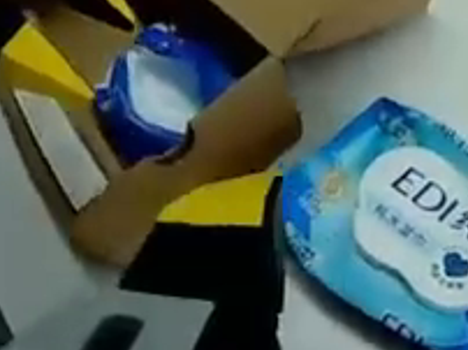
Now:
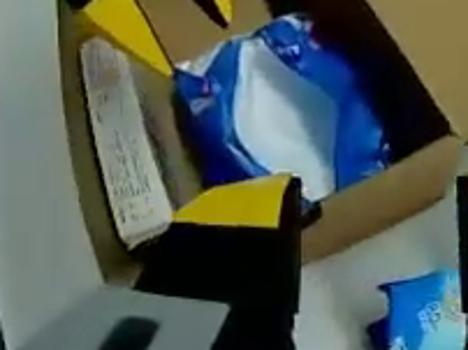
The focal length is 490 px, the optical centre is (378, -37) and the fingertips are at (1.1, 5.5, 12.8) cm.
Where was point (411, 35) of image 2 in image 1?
[234, 3]
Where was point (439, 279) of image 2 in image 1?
[305, 168]
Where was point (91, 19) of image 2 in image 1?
[11, 59]
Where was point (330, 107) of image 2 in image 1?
[195, 73]
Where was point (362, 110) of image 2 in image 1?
[216, 66]
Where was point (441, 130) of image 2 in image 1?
[263, 56]
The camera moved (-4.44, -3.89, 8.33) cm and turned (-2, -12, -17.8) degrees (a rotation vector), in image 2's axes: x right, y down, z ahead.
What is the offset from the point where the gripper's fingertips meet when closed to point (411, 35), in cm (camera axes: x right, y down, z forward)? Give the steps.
Match in image 1: (234, 3)
Lens distortion: small
Corrected for the turn = (234, 3) rotated by (2, 12, 17.8) degrees = (337, -44)
Disparity in y = -44 − 35 = -79 px
Pixels from centre = -44 − (-37) = -7 px
Depth = (focal length × move down − pixels from centre × move ahead) / disparity = (490 × (-3.89) − (-7) × 8.33) / (-79) = (-1906.1 − (-58.31)) / (-79) = -1847.79 / (-79) = 23.4 cm
Right of the camera = (x − centre x) × depth / focal length = (411 − 378) × 23.4 / 490 = 1.6 cm
Down from the camera = (y − centre y) × depth / focal length = (35 − (-37)) × 23.4 / 490 = 3.4 cm
Offset = (right, down, depth) − fingertips = (1.6, 3.4, 23.4) − (1.1, 5.5, 12.8) = (0.5, -2.1, 10.6) cm
Between the fingers? no
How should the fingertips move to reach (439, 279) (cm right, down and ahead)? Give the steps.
Match in image 1: (305, 168)
Lens distortion: too large to triangulate
Depth by eye ≈ 17.3 cm
Right of the camera ≈ 2.6 cm
Down from the camera ≈ 13.3 cm
Offset = (right, down, depth) − fingertips = (2.6, 13.3, 17.3) − (1.1, 5.5, 12.8) = (1.5, 7.8, 4.5) cm
Between the fingers? no
